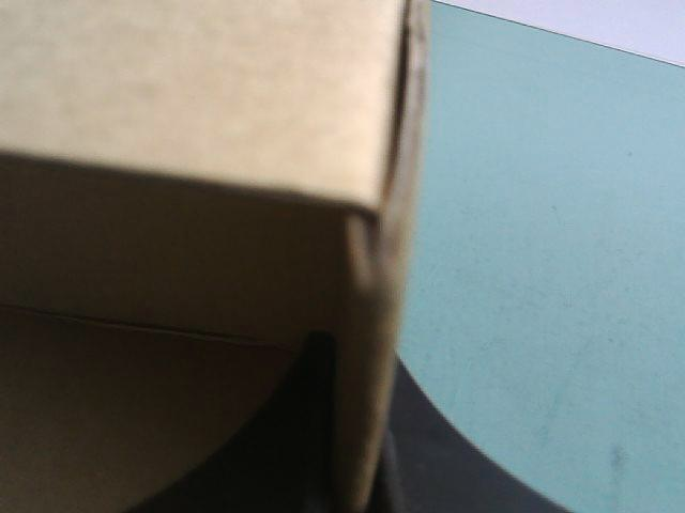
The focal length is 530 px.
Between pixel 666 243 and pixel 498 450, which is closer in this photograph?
pixel 498 450

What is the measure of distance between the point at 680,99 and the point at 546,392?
303mm

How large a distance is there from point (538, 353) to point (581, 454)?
48 mm

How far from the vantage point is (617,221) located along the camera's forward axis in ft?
1.073

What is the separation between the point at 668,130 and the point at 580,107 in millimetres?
65

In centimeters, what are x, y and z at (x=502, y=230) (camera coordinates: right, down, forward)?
(9.5, -0.1, 31.1)

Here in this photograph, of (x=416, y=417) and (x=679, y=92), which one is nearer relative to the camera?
(x=416, y=417)

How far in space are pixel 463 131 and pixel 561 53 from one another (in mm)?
153

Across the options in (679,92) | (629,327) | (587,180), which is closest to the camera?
(629,327)

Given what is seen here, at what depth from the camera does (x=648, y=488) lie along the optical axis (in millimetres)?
227

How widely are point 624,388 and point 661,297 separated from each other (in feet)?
0.224

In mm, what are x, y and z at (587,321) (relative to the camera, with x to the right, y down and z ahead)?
(128, 47, 278)

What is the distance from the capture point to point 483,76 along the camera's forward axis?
0.410 metres

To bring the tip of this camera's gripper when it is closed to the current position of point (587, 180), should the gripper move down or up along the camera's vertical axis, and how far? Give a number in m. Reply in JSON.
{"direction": "up", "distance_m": 0.066}

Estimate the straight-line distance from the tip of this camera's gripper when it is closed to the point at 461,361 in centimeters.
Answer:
14.6

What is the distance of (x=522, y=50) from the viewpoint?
445 millimetres

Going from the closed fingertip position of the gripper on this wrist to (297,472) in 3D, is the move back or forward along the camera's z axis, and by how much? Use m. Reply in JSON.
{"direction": "back", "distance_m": 0.055}

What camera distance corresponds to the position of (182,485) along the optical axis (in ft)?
0.211

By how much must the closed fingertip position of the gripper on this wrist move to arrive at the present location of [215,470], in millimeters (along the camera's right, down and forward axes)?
(-17, -2, -54)

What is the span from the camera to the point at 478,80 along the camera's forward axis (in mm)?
406

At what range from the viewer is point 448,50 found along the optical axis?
0.429 m

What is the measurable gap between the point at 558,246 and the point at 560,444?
0.382 feet

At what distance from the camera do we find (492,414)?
0.787 ft

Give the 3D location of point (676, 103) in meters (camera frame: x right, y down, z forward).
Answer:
(0.264, -0.101, 0.419)

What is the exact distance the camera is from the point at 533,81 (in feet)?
1.361

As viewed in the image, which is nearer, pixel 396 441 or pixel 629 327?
pixel 396 441

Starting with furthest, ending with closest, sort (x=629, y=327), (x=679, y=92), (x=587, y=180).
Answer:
(x=679, y=92) → (x=587, y=180) → (x=629, y=327)
